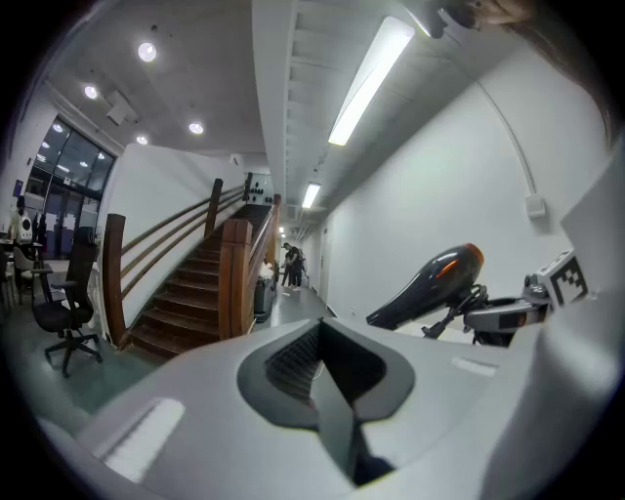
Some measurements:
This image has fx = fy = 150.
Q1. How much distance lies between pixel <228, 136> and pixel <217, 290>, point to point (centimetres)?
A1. 549.8

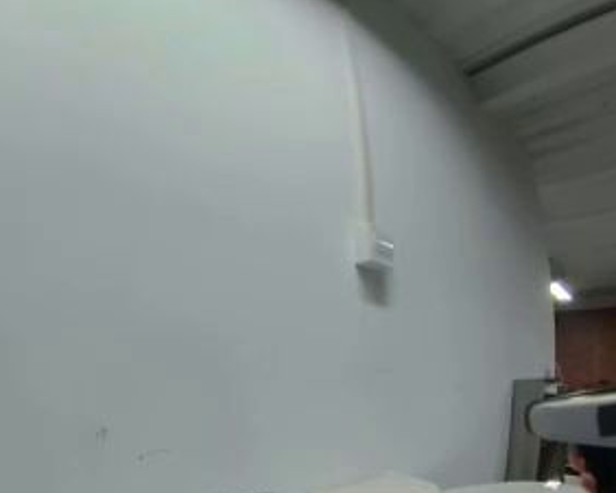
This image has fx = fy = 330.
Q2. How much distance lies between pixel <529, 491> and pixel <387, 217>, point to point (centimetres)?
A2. 80.8

